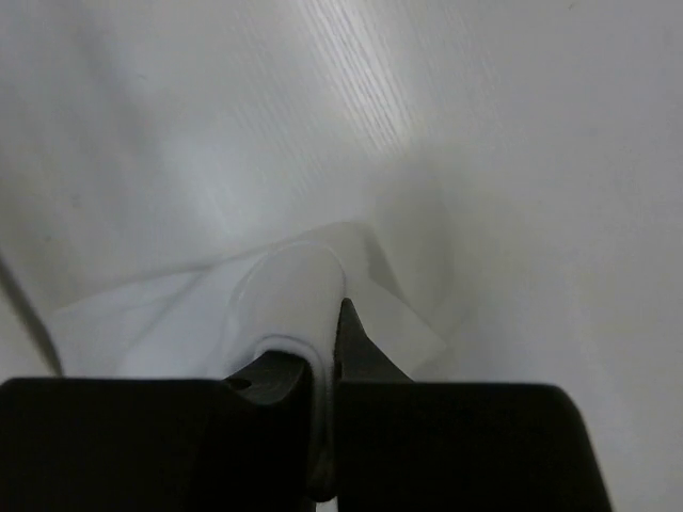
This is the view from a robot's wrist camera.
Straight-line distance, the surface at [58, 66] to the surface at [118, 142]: six centimetres.
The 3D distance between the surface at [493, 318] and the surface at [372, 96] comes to seventeen centimetres.
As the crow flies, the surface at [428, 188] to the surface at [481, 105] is six centimetres.
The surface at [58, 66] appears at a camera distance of twenty-eight centimetres.
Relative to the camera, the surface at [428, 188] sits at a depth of twenty-seven centimetres.
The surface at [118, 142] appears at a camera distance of twenty-nine centimetres.
